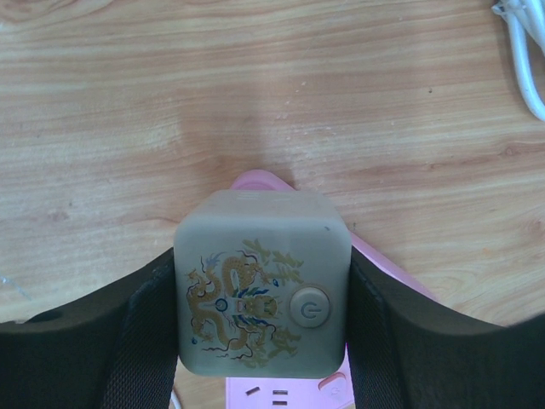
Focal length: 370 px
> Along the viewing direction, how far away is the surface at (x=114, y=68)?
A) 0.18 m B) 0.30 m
A
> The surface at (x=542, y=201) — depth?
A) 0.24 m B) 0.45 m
A
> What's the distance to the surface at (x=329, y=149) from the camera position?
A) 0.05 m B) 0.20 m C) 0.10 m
B
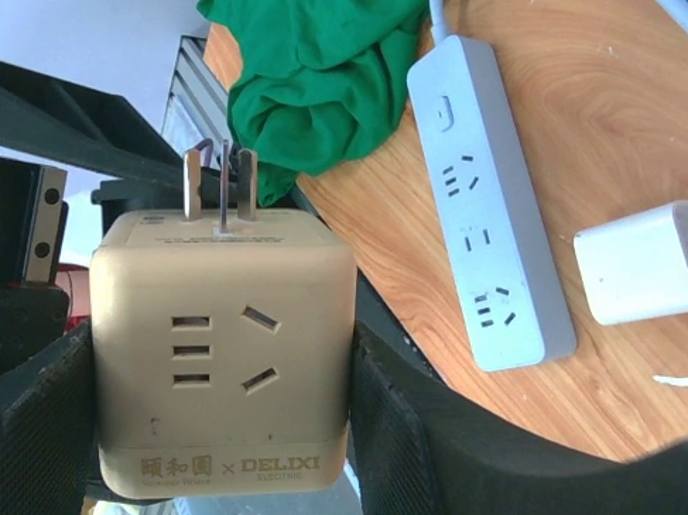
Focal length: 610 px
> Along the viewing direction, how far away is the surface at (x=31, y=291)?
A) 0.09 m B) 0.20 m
B
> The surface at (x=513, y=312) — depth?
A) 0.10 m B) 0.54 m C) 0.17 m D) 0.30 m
D
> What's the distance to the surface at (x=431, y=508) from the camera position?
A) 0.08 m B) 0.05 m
A
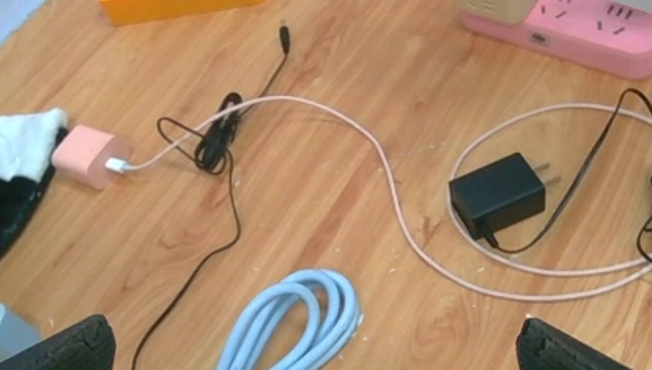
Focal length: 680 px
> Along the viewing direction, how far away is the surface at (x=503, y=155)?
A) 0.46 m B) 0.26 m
A
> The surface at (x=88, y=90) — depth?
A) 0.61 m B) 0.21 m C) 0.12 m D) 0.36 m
A
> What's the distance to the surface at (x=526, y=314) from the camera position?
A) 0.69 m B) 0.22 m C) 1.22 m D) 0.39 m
D
